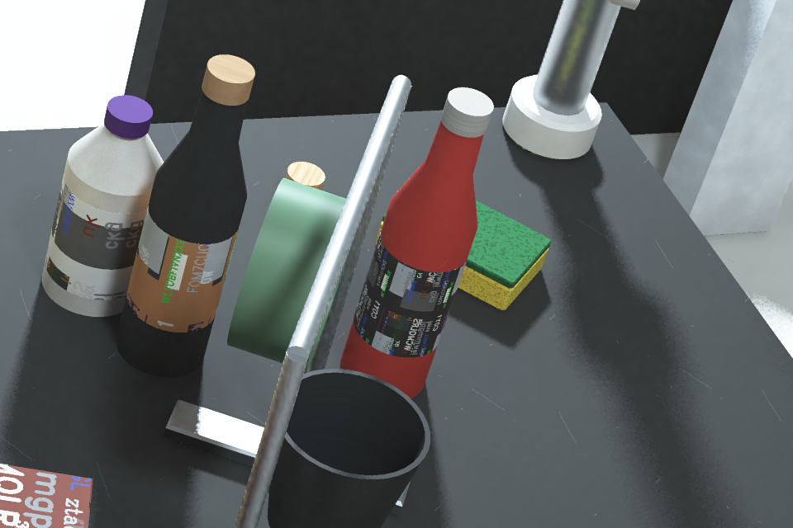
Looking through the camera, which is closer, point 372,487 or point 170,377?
point 372,487

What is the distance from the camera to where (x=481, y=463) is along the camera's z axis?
172.7cm

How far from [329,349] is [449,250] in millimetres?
116

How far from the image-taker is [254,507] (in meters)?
1.341

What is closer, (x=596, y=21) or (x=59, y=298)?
(x=59, y=298)

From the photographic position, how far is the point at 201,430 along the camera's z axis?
5.466 ft

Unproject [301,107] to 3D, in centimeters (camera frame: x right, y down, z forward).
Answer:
(-10.9, -18.0, 298.4)

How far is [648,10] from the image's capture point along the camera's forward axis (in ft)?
10.175

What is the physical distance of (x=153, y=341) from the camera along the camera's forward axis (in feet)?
5.567

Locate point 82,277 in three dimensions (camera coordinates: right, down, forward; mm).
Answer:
(-209, 9, 1725)

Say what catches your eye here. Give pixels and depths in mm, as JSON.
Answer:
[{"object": "bottle", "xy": [420, 253], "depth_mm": 1675}]

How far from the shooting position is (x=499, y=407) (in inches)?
69.94

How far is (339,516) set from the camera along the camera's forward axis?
1.373m

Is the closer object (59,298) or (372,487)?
(372,487)

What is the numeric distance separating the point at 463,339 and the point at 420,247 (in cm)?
16.9

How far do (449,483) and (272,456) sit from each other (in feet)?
1.310

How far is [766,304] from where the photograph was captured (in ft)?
9.944

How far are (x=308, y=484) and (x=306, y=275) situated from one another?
0.458 ft
